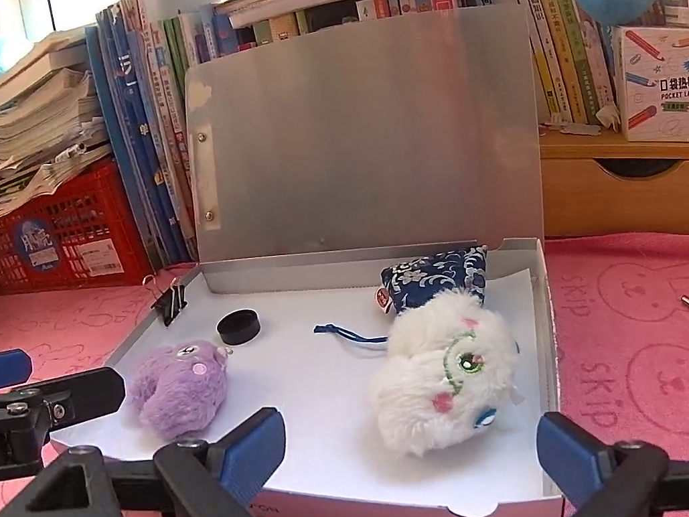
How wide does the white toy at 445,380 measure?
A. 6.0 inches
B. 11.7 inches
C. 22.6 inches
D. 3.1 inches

D

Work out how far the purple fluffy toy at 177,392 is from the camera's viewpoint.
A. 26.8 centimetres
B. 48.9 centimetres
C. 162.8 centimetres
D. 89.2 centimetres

A

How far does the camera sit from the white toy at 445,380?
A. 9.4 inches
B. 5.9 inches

A

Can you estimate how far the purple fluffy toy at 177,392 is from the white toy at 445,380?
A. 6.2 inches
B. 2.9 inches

A

